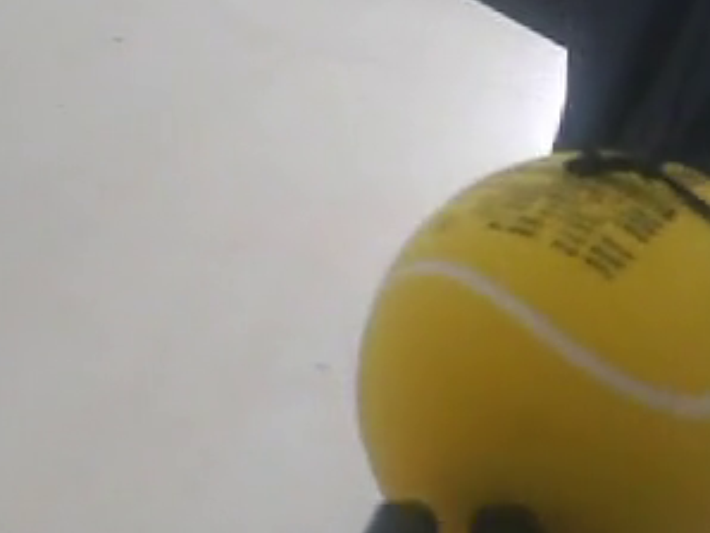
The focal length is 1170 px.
Estimate the distance from the camera to the ball at (594, 384). In cm, please. Digits only. 12.3
Tell me the distance from the viewpoint to the point at (542, 381). In cm, please. Digits only. 12.5
Would you say the point at (575, 408) is behind the point at (253, 53), depth-wise, from the camera's view? no
Give an estimate of the distance between the ball at (594, 384) and the point at (542, 381). In cm, please. Digits only. 0.6
How much farther away does the point at (346, 93) sit than the point at (558, 317)? In cm, please. Digits only. 46.1
Which is more close to camera, the point at (532, 108) or the point at (680, 331)? point at (680, 331)
Q: distance between the point at (558, 317) and the point at (532, 108)? In cm, please. Digits only. 48.8
